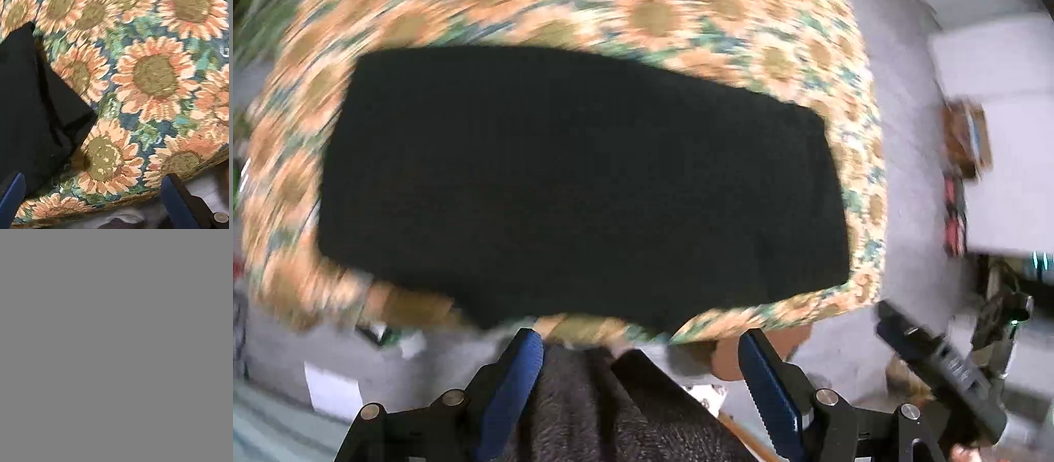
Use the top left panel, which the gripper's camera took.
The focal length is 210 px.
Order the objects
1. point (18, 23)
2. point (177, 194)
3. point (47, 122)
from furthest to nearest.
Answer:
point (18, 23)
point (47, 122)
point (177, 194)

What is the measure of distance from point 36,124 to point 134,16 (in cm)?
15.4

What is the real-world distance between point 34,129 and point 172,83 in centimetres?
14.1

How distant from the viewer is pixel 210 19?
0.188m

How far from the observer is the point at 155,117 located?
0.201 meters

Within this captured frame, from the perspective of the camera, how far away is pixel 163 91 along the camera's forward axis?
0.200 metres

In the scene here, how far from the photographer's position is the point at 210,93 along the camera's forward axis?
187 mm

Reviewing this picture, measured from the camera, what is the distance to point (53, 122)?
7.25 inches

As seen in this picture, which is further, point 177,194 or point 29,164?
point 29,164

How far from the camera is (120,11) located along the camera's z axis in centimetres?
21.8

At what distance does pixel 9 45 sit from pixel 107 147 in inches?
6.58

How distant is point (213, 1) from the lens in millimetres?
187

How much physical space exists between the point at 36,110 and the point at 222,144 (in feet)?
0.603

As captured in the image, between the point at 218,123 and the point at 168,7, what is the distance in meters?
0.131

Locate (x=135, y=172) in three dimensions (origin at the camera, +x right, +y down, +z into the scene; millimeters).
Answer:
(22, 58, 207)

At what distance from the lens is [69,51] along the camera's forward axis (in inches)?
9.23

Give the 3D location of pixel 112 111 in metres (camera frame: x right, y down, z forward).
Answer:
(-0.002, -0.003, 0.214)

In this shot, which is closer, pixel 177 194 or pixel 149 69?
pixel 177 194

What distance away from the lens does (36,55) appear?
0.663ft

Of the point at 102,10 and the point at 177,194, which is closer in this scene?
the point at 177,194

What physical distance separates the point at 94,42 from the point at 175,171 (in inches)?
6.45

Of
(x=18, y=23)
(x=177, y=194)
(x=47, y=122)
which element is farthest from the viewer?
(x=18, y=23)

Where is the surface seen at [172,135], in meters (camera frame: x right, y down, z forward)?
(0.056, 0.020, 0.196)
